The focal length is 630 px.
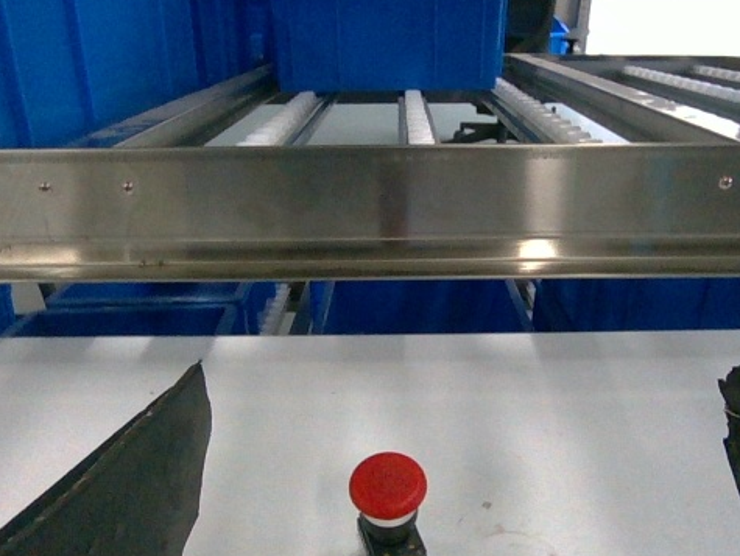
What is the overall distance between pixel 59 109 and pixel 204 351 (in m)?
0.227

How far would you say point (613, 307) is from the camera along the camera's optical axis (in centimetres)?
80.2

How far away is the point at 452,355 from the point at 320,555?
0.196 m

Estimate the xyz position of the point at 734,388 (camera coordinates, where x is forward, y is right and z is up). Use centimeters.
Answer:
(9.5, 5.7, -1.7)

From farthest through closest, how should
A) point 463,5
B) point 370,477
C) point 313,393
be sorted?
point 463,5
point 313,393
point 370,477

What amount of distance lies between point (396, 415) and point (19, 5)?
400 millimetres

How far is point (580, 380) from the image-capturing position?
1.552ft

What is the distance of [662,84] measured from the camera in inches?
42.25

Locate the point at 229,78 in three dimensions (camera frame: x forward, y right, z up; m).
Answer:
(0.842, -0.186, 0.266)

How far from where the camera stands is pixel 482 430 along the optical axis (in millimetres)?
435

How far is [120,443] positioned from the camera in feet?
0.279

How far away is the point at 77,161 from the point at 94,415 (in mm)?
181

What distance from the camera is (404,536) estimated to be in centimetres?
31.6

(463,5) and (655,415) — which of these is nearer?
(655,415)

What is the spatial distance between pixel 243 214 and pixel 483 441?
0.225 m

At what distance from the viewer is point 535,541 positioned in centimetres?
36.0

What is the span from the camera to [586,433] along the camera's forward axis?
0.428 meters

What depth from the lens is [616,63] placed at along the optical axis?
1328mm

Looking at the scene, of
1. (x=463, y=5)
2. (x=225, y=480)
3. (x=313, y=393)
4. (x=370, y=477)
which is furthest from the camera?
(x=463, y=5)

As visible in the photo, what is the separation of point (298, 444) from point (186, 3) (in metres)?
0.593

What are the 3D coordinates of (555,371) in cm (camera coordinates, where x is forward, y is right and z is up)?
(48.3, 14.4, -7.3)

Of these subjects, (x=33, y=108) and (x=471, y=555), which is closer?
(x=471, y=555)

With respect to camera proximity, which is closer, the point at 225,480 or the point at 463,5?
the point at 225,480
